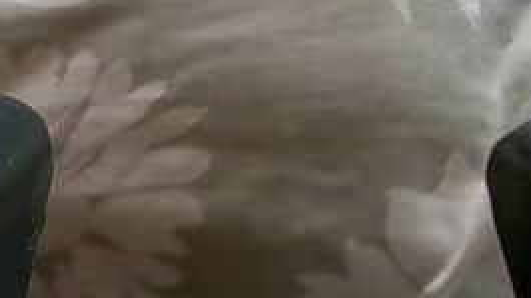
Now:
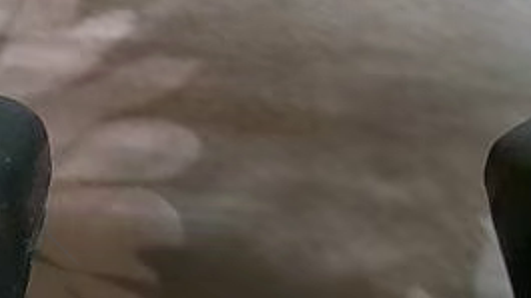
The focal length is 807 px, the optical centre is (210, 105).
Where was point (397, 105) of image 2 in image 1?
[327, 126]
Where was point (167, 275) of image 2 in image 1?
[194, 247]
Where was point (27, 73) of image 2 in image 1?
[101, 123]
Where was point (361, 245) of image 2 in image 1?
[314, 215]
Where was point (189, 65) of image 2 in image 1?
[201, 111]
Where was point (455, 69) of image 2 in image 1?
[360, 102]
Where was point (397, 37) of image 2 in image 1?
[324, 85]
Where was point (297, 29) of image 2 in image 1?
[264, 85]
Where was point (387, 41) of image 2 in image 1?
[318, 88]
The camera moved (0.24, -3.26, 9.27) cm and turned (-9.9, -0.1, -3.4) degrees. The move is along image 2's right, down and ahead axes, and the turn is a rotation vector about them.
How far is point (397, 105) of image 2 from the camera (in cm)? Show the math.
Same point in image 1: (327, 126)
Lens distortion: small
With the camera's turn undone = (327, 126) rotated by (9.9, 0.1, 3.4) degrees = (332, -7)
Shift in y = -7 - 105 = -112 px
Pixels from centre = -7 - 105 = -112 px
Depth = (focal length * move down - pixels from centre * move ahead) / shift = (807 * (-3.26) - (-112) * 9.27) / (-112) = (-2630.82 - (-1038.24)) / (-112) = -1592.58 / (-112) = 14.2 cm
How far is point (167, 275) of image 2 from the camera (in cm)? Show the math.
Same point in image 1: (194, 247)
Lens distortion: small
With the camera's turn undone = (194, 247) rotated by (9.9, 0.1, 3.4) degrees = (191, 105)
Shift in y = 105 - 275 = -170 px
Pixels from centre = 105 - 105 = 0 px
Depth = (focal length * move down - pixels from centre * move ahead) / shift = (807 * (-3.26) - 0 * 9.27) / (-170) = (-2630.82 - 0) / (-170) = -2630.82 / (-170) = 15.5 cm
